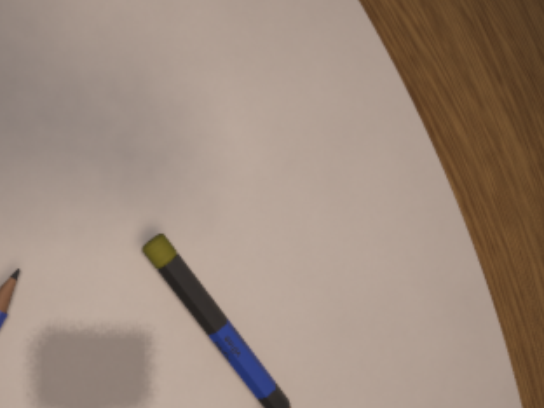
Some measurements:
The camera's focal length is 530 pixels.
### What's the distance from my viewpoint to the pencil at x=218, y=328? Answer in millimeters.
205 millimeters.

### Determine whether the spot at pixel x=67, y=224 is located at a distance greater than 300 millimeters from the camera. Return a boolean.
False

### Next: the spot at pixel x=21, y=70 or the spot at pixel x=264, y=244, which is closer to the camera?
The spot at pixel x=21, y=70.

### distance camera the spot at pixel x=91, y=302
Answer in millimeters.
195 millimeters.

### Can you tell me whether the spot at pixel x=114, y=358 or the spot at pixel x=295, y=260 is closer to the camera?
The spot at pixel x=114, y=358.

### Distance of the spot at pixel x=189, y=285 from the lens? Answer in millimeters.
202 millimeters.

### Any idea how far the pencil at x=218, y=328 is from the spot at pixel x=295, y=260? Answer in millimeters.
49 millimeters.

